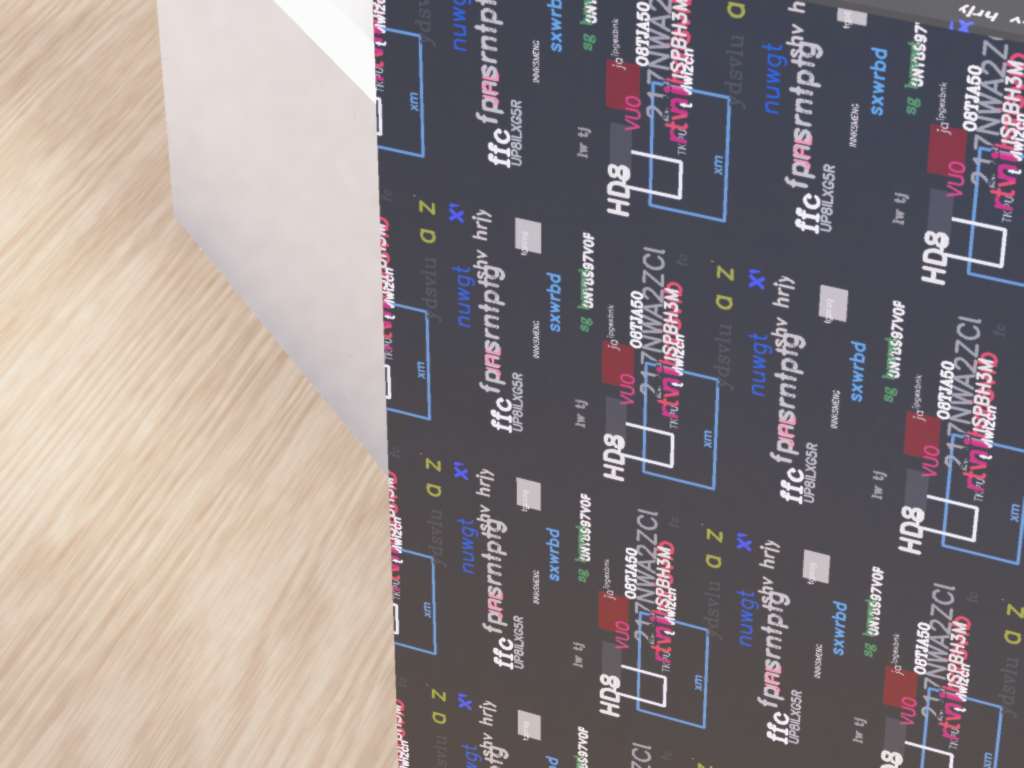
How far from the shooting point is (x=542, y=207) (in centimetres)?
48.0

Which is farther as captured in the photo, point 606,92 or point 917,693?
point 917,693

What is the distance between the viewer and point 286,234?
0.88 meters

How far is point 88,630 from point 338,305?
0.397ft

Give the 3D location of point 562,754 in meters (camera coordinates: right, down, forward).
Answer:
(0.009, 0.066, 0.542)

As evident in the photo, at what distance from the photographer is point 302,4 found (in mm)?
836

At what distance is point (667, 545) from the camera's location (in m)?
0.51

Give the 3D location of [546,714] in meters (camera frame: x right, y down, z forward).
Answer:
(0.006, 0.059, 0.538)

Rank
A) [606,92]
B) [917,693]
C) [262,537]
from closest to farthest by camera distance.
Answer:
[606,92]
[917,693]
[262,537]

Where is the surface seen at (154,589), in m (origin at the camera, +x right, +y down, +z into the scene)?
(-0.096, 0.055, 0.815)

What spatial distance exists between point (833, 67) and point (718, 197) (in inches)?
1.22

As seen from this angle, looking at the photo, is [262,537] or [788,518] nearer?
[788,518]

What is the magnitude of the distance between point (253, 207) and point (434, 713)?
0.38m

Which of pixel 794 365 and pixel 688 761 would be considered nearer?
pixel 794 365

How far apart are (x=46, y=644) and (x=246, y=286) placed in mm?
169

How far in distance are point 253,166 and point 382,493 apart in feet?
0.36

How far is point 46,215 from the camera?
976 mm

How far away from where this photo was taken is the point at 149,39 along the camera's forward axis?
42.34 inches

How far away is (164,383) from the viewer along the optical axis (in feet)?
2.94

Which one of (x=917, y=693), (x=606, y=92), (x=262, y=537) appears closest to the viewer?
(x=606, y=92)

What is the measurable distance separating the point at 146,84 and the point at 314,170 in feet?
0.72

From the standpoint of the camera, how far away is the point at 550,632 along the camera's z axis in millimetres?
527

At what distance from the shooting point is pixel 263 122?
0.87 metres
